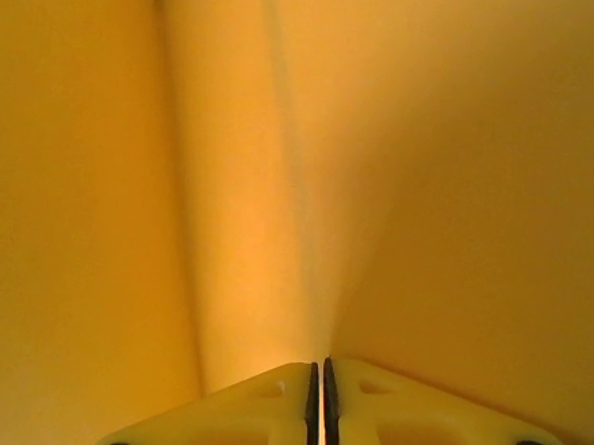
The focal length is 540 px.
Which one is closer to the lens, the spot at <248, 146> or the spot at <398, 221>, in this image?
The spot at <398, 221>.

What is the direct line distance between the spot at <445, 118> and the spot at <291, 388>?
Roughly 4 centimeters.

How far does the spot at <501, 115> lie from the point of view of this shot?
Roughly 6 centimeters.

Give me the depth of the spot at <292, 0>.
Roughly 8 centimeters.

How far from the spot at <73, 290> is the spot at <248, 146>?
Roughly 4 centimeters.

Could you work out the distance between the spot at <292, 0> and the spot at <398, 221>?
Roughly 4 centimeters.

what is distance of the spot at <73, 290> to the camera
Roughly 10 centimeters.

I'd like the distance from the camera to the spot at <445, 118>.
Roughly 7 centimeters.

